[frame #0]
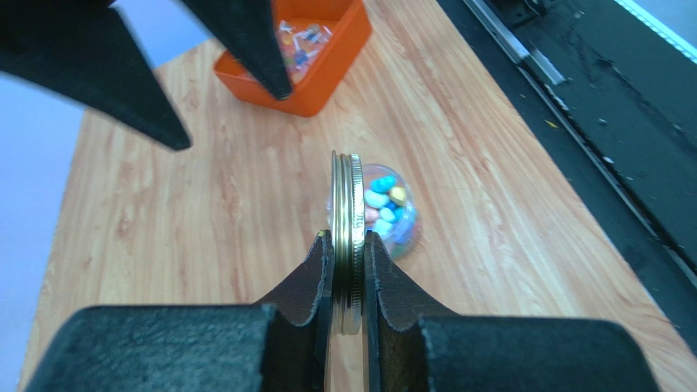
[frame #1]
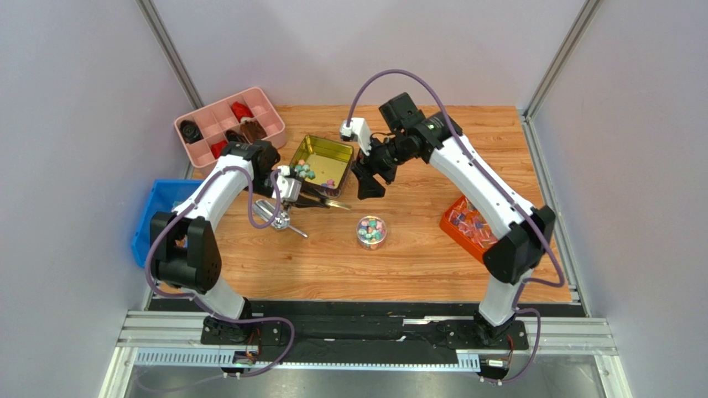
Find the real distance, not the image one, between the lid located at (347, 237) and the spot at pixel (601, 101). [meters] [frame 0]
About 0.357 meters.
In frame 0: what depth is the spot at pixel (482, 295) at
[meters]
Somewhere near 0.314 meters.
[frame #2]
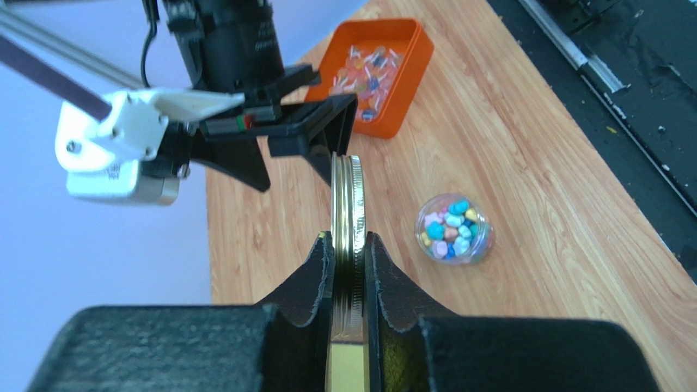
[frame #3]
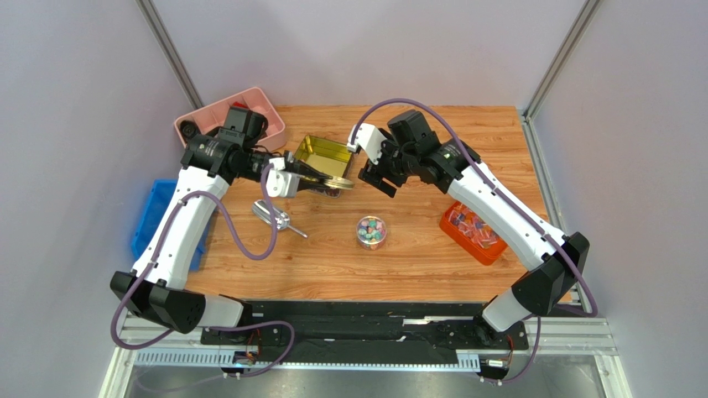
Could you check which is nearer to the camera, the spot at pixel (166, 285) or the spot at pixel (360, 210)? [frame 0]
Pretty sure it's the spot at pixel (360, 210).
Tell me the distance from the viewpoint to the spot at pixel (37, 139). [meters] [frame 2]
Its depth is about 0.589 meters.
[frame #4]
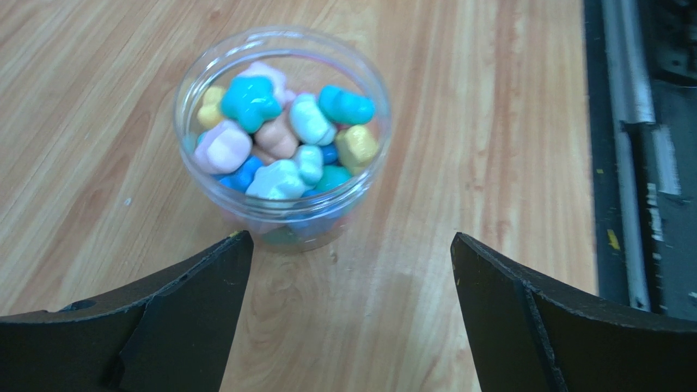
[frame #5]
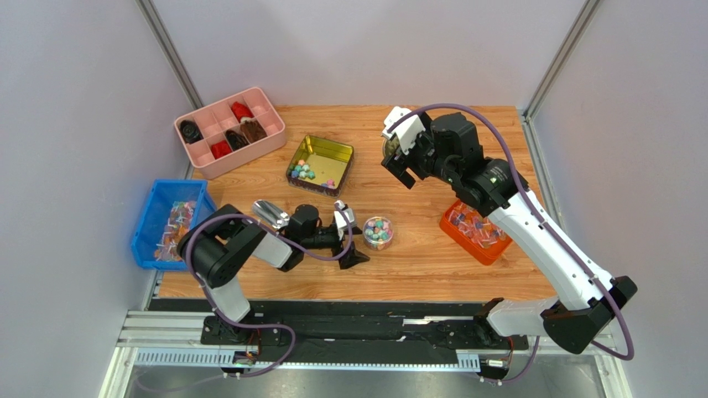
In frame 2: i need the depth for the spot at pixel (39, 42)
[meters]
I'd say 0.656 meters.
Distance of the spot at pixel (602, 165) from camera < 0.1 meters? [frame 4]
no
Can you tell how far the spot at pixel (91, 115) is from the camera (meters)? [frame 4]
Estimated at 0.187 meters.
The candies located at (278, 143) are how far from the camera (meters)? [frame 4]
It's 0.143 meters away.
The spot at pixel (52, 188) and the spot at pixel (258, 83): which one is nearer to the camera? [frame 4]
The spot at pixel (258, 83) sits closer.
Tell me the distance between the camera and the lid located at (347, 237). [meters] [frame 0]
About 0.125 meters.
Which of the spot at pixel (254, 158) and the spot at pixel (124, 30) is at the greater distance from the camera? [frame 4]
That's the spot at pixel (124, 30).
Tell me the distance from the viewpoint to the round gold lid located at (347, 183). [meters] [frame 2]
Around 0.136 meters.
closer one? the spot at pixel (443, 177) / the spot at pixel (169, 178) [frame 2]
The spot at pixel (169, 178), I think.
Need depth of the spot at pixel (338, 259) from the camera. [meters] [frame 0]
About 0.122 meters.
